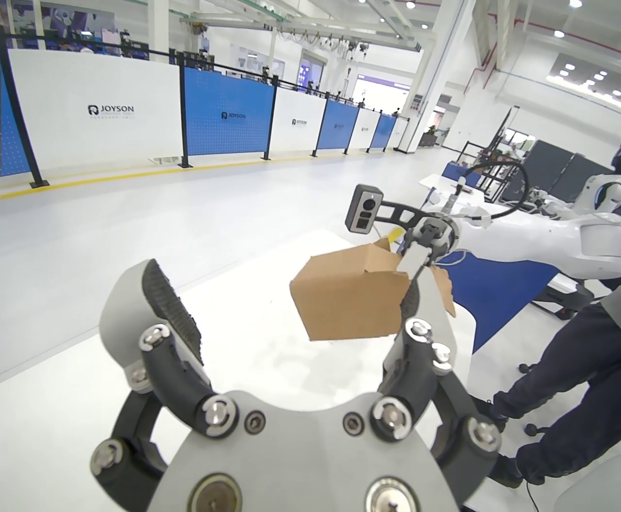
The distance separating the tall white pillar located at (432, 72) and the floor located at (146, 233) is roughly 23 ft.
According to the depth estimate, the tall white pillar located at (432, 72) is 17 ft from the camera.
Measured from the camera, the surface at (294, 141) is 13 ft away.
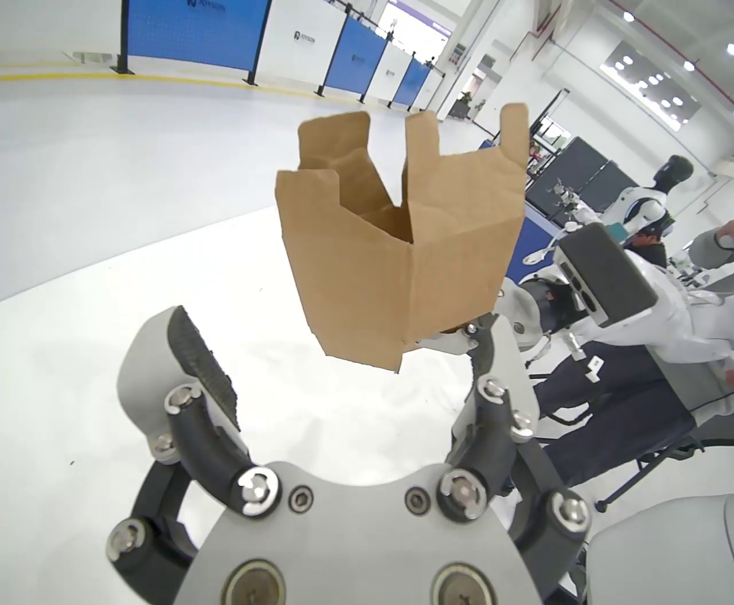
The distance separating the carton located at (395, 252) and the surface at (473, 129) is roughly 26 ft.
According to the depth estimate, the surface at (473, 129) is 21 ft from the camera.
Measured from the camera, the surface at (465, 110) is 21 ft away.
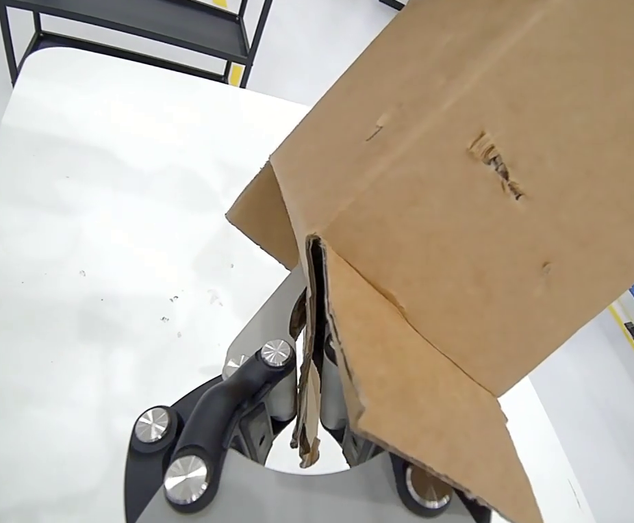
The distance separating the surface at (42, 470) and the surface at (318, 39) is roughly 9 ft.
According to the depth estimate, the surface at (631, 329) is 7 ft from the camera.
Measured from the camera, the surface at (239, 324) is 1 ft away.
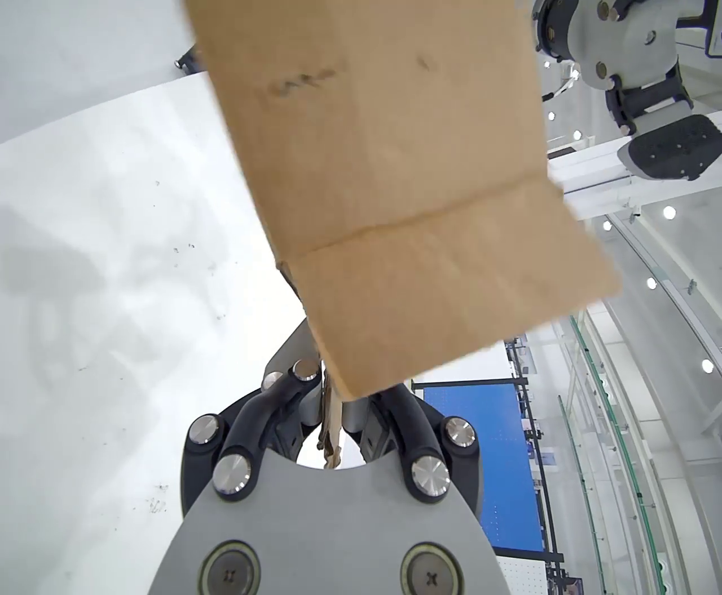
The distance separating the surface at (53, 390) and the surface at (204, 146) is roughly 1 ft.
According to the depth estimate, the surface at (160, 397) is 1 ft from the camera.
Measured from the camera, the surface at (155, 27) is 4 ft away.
